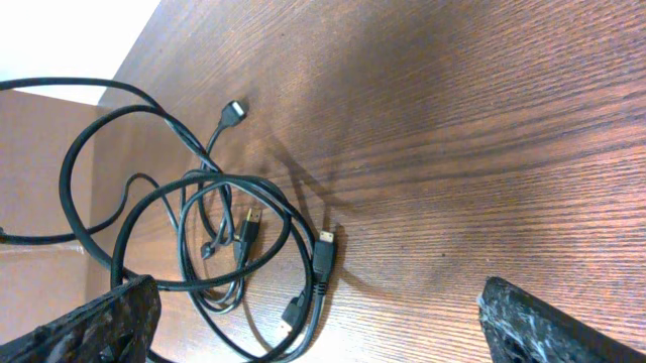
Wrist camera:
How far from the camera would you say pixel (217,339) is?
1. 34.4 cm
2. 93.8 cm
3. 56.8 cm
1

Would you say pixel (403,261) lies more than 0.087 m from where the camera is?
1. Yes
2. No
1

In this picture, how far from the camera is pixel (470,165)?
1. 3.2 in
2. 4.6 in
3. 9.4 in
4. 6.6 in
4

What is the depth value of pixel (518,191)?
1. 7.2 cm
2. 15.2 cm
2

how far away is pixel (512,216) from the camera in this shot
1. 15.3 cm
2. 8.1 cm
1

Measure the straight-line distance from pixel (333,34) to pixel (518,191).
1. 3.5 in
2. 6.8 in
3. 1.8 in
2

